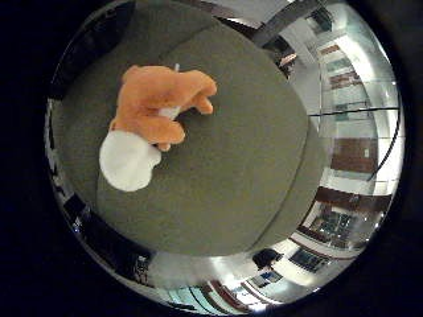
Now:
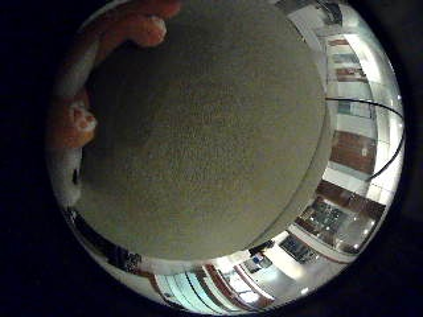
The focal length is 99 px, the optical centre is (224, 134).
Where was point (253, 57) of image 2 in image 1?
[246, 108]
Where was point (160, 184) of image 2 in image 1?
[203, 173]
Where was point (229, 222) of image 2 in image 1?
[237, 207]
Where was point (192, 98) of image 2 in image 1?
[220, 133]
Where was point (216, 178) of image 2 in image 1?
[230, 171]
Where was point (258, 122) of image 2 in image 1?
[250, 142]
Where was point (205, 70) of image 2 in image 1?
[224, 120]
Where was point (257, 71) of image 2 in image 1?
[248, 116]
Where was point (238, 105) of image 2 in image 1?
[239, 134]
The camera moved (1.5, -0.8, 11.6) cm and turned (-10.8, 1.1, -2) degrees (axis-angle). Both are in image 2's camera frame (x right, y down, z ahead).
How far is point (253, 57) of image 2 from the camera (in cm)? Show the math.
Same point in image 1: (246, 108)
Lens distortion: too large to triangulate
Estimated depth: about 9.7 cm
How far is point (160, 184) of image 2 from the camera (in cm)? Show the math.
Same point in image 1: (203, 173)
Lens distortion: too large to triangulate
Estimated depth: about 7.9 cm
